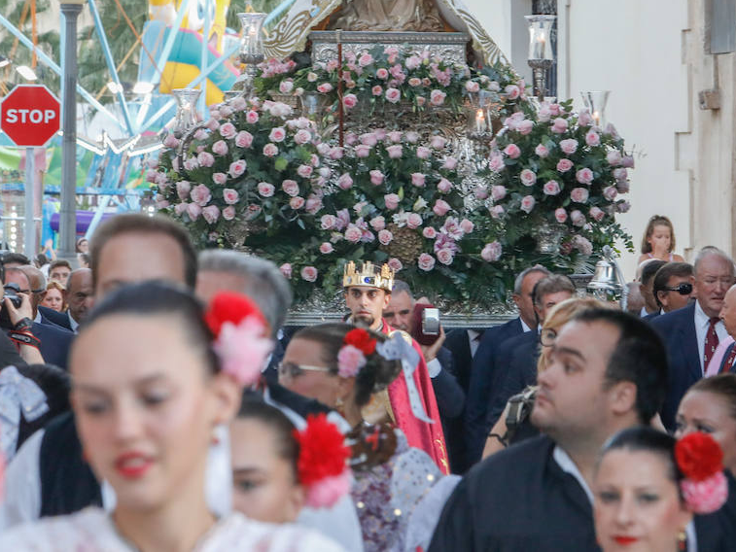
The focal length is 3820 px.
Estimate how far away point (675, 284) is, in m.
21.978
